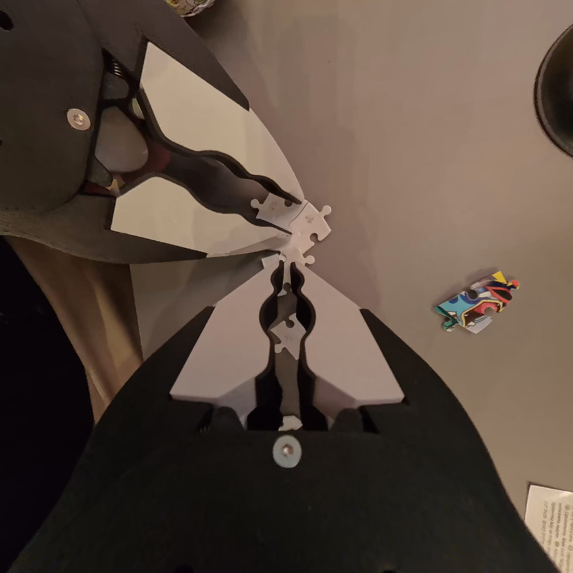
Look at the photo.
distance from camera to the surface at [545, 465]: 0.134 meters
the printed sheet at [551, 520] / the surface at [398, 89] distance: 0.263 meters
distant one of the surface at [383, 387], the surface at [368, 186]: The surface at [368, 186]
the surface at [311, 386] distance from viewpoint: 0.071 meters
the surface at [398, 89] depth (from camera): 0.148 meters
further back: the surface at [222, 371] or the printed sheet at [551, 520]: The printed sheet at [551, 520]
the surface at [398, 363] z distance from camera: 0.073 meters
